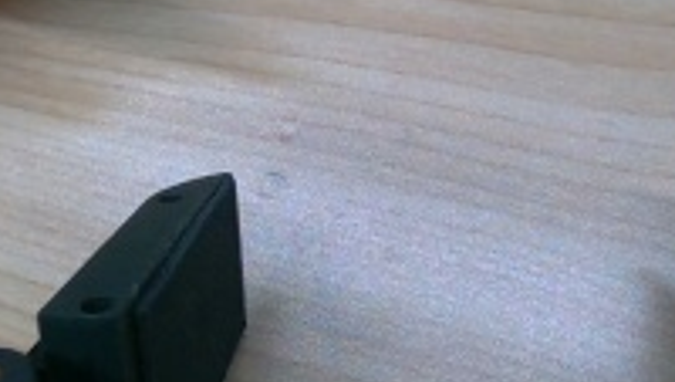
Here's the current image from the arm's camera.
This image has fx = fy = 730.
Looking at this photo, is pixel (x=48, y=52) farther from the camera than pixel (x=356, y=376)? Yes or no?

yes

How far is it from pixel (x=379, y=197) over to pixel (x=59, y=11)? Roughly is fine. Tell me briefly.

roughly 7 centimeters

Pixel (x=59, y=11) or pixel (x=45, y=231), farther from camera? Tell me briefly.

pixel (x=59, y=11)

